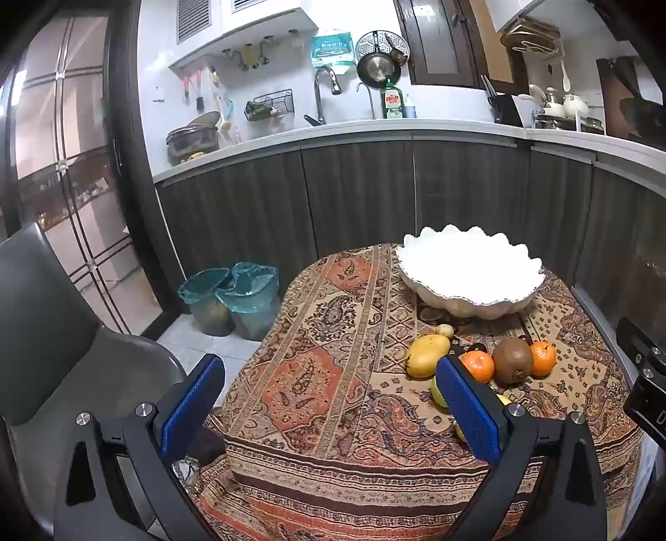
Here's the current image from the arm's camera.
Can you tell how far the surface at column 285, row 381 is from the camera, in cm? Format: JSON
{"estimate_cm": 31.5}
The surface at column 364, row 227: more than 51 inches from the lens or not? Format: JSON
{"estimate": false}
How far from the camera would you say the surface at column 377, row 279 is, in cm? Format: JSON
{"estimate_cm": 50.5}
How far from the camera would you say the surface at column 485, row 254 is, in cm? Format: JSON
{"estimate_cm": 48.2}
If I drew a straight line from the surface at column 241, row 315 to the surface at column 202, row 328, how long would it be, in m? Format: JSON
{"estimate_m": 0.340}
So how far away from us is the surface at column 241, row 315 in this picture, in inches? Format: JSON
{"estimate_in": 40.9}
